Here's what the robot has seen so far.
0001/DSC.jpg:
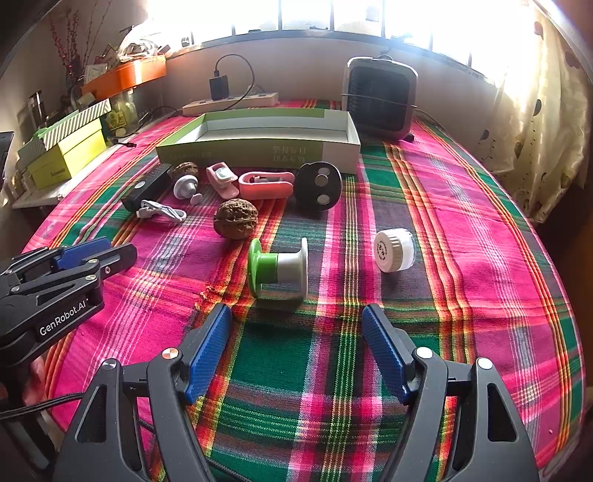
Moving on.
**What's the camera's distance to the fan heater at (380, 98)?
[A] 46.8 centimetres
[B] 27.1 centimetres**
[B] 27.1 centimetres

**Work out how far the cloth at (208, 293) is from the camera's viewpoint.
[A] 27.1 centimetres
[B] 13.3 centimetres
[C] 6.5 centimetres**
[B] 13.3 centimetres

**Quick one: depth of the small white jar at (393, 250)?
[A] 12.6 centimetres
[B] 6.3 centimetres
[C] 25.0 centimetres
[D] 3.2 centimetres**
[A] 12.6 centimetres

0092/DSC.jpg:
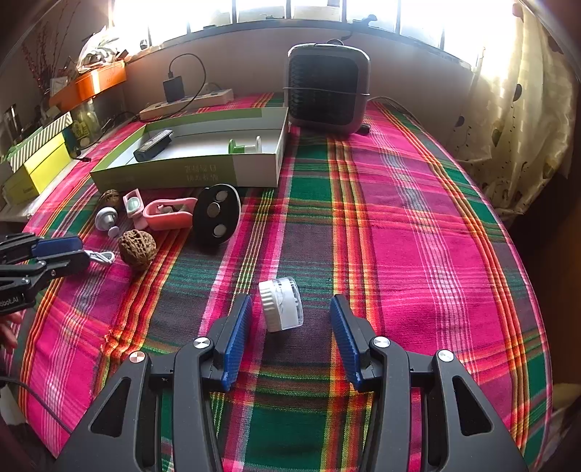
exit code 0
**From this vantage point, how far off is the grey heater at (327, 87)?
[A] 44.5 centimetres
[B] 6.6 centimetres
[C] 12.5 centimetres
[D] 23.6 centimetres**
[D] 23.6 centimetres

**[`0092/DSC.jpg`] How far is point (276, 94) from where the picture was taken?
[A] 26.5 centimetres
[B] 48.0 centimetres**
[B] 48.0 centimetres

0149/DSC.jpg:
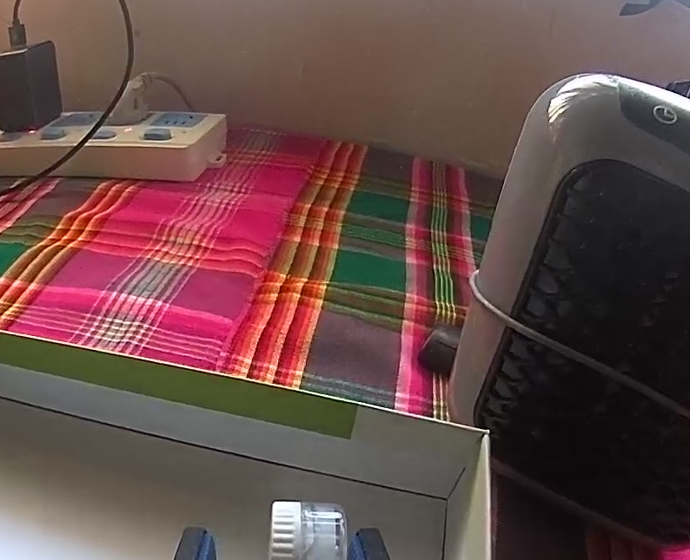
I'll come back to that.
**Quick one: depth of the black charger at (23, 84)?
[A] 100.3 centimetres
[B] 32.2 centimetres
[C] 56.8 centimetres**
[B] 32.2 centimetres

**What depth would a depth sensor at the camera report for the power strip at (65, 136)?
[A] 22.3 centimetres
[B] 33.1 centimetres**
[B] 33.1 centimetres

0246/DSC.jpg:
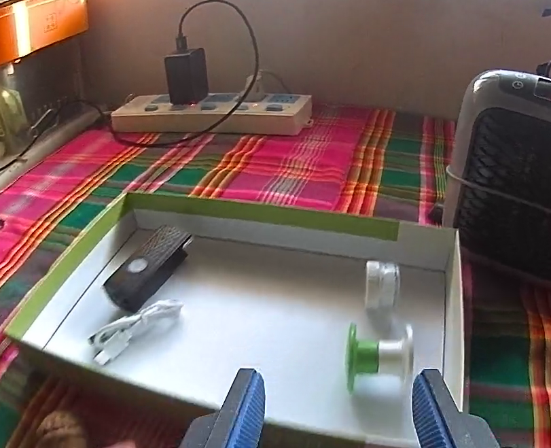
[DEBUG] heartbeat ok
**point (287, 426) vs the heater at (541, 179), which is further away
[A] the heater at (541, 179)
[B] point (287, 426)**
[A] the heater at (541, 179)

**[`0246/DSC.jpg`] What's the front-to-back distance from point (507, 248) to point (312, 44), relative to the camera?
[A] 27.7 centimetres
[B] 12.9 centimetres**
[A] 27.7 centimetres

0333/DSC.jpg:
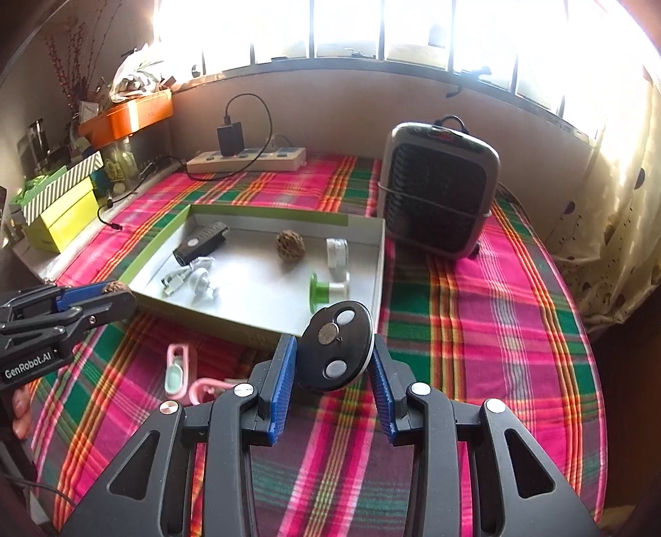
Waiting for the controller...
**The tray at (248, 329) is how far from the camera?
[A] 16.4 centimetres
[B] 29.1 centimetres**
[A] 16.4 centimetres

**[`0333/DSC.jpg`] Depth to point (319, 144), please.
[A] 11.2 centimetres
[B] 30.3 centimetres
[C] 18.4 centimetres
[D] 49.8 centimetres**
[D] 49.8 centimetres

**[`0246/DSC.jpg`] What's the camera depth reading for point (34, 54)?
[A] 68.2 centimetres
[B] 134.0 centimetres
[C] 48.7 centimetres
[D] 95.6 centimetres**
[C] 48.7 centimetres

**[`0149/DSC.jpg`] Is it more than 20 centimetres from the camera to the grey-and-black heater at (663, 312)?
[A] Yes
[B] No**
[B] No

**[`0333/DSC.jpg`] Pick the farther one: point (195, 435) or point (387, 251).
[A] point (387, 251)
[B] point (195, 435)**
[A] point (387, 251)

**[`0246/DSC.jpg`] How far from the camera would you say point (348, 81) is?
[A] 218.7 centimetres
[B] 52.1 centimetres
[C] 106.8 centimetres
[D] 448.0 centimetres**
[B] 52.1 centimetres

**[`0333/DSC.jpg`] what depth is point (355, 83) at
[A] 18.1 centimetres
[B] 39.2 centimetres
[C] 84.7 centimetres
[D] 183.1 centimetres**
[B] 39.2 centimetres

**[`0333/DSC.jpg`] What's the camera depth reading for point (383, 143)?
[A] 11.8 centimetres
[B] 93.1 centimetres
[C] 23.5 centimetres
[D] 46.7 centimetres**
[D] 46.7 centimetres

